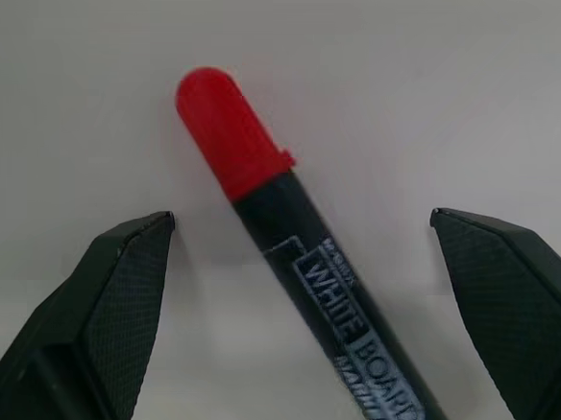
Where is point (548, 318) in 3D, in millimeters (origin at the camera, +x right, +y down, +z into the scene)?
(43, 17, 62)

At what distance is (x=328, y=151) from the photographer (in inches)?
4.16

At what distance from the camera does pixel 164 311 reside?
3.91 inches

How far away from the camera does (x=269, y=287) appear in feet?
0.340

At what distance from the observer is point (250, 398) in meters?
0.101

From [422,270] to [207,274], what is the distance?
60 mm

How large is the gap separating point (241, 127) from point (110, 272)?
47 mm

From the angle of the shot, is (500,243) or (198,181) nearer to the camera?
(500,243)

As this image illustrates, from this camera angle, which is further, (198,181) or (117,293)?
(198,181)

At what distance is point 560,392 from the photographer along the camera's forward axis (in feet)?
0.206

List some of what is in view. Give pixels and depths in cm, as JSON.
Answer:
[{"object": "red marker", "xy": [281, 261], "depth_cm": 9.4}]

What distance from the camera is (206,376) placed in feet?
0.326

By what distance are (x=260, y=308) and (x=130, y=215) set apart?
1.68 inches

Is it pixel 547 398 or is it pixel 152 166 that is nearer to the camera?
pixel 547 398

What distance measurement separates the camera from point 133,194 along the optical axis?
0.099 meters

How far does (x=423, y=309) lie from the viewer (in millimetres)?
108

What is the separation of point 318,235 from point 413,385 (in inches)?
1.77

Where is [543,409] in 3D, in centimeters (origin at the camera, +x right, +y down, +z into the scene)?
(4.3, 3.3, 6.4)
